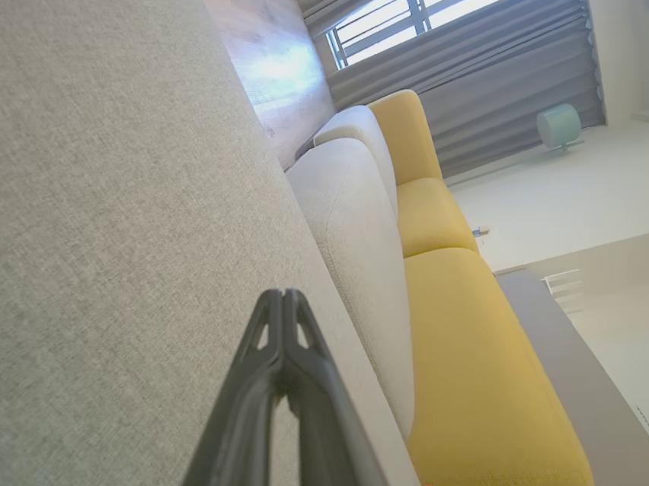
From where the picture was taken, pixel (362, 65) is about 345.1 cm away.
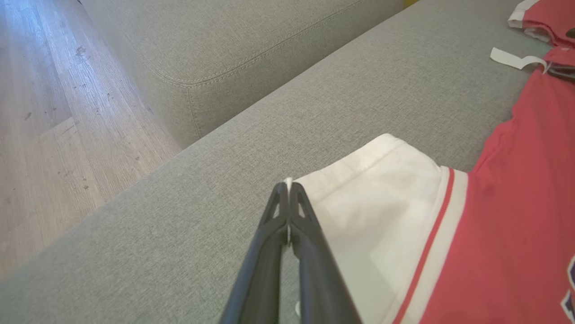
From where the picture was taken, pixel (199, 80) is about 32.2 cm away.
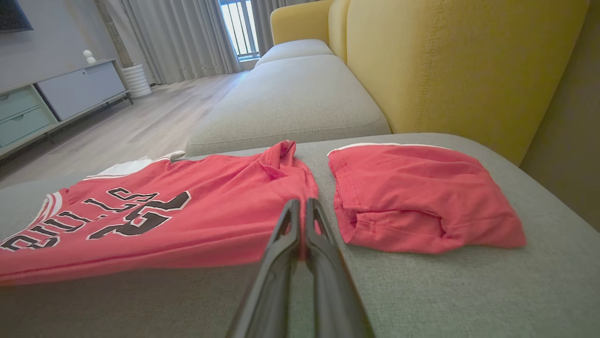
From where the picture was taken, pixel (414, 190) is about 21.7 cm away.
